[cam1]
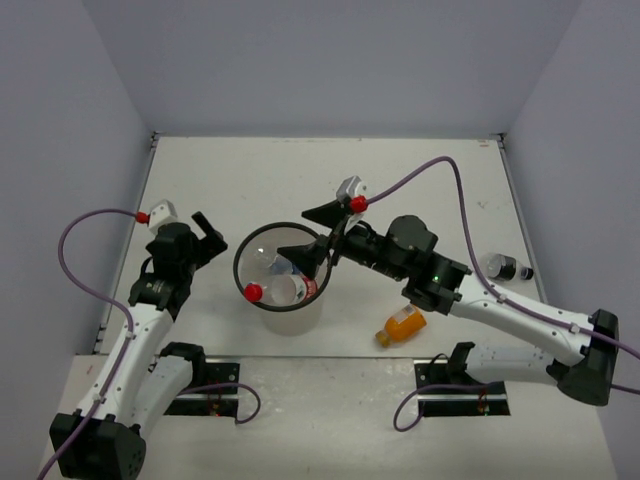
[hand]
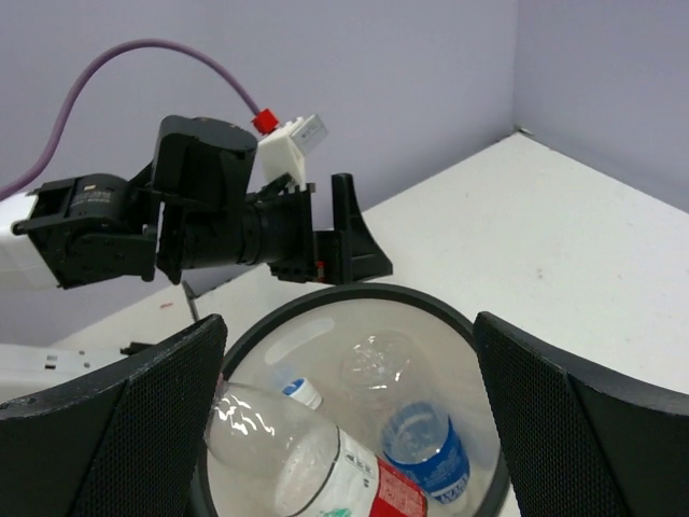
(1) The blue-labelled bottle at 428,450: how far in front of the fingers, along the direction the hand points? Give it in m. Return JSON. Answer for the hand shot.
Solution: {"result_m": 0.016}
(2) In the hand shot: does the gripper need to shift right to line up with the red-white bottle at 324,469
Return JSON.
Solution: {"result": false}
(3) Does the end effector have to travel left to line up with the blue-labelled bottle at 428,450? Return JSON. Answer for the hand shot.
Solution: {"result": false}
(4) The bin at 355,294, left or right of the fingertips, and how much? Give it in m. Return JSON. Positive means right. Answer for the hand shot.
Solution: {"right_m": 0.003}
